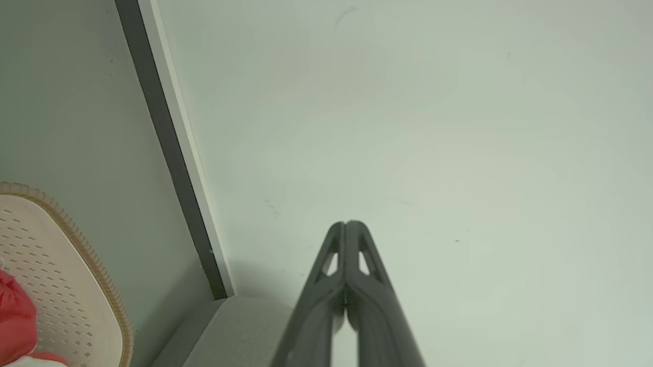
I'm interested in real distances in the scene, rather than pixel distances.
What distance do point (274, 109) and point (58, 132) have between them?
0.320 meters

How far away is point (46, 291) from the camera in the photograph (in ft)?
1.287

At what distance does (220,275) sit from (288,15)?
0.645 m

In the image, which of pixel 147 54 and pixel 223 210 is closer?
pixel 147 54

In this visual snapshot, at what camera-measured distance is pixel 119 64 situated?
1.944 ft

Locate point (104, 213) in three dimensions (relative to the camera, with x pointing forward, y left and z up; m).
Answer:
(0.567, 0.373, -0.051)

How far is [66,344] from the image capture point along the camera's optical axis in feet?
1.325

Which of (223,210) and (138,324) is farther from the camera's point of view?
(223,210)

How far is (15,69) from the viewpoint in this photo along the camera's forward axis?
1.401ft

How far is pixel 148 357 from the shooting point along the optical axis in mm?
645

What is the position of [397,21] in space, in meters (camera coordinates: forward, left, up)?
(0.492, -0.100, 0.228)

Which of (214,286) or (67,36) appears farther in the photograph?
(214,286)

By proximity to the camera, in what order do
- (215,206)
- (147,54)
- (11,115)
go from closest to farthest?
(11,115) < (147,54) < (215,206)

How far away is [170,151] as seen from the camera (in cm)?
70.8

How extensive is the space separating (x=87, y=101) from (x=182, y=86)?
0.487 ft

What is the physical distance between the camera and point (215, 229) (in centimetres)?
82.2

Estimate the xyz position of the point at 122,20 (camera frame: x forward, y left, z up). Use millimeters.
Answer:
(567, 325, 260)

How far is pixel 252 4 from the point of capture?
520mm

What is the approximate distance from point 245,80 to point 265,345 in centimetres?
48.0

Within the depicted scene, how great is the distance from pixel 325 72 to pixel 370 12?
11.1 cm

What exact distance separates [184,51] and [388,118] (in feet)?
1.154

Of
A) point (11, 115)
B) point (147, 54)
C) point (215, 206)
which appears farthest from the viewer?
point (215, 206)

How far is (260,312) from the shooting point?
67.3 cm
